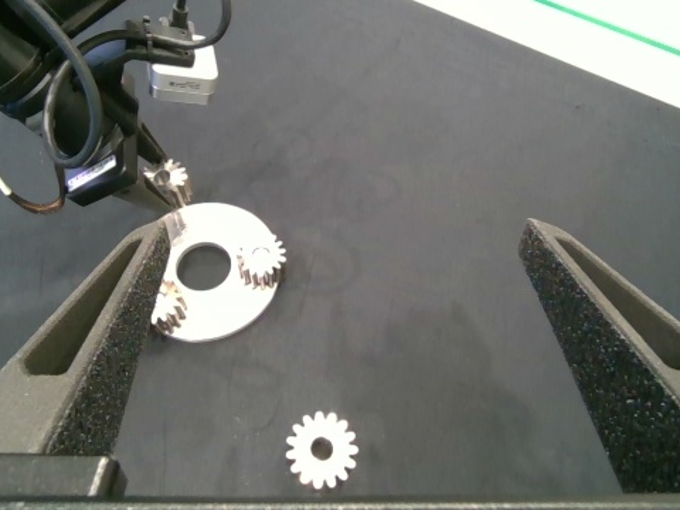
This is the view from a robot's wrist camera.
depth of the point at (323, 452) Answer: 0.343 metres
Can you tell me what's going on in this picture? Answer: A robot gripper's view looks down at a dark table where another robot arm holds a small gear at the edge of a round metal plate carrying two gears, with one more gear lying loose.
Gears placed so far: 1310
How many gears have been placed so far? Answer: 1310 gears
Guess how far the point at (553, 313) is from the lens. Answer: 0.113 metres
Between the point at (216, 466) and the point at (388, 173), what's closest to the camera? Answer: The point at (216, 466)
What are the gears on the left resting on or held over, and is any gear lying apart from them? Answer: Two gears sit on a round metal plate with a third held by another gripper at its edge, while one more gear lies apart on the dark table.
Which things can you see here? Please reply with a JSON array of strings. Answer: ["small metal gears", "round metal plate with a hole", "black robot arm with cables", "gripper fingers", "dark tabletop"]
